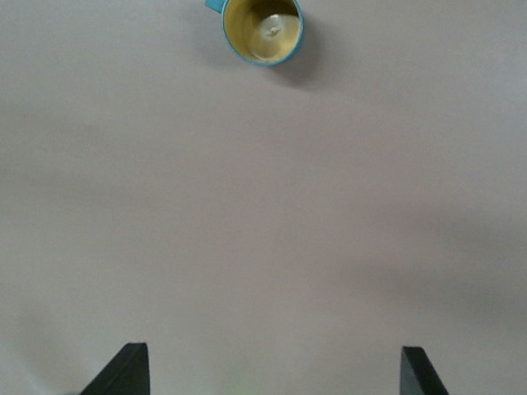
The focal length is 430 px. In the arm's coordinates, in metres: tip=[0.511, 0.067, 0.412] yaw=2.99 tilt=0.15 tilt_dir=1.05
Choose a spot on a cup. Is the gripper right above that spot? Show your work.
Cup: pixel (263, 19)
Spot straight below the gripper: (312, 164)
Gap right in the image ≈ -0.056 m
Gap up in the image ≈ 0.178 m
Image right, in the arm's axes = (cos(yaw), sin(yaw)) = (cos(2.99), sin(2.99)) = (-0.989, 0.151)
Image up, in the arm's axes = (-sin(yaw), cos(yaw)) = (-0.151, -0.989)
Move = gap right × image right + gap up × image up = -0.056 × (-0.989, 0.151) + 0.178 × (-0.151, -0.989) = (0.029, -0.184) m
New position = tip + move = (0.511, 0.067) + (0.029, -0.184) = (0.540, -0.117) m
Length of the move = √(0.029² + (-0.184)²) = 0.186 m
Lined up (within 0.02 m)? 0.186 ≥ 0.02, so no
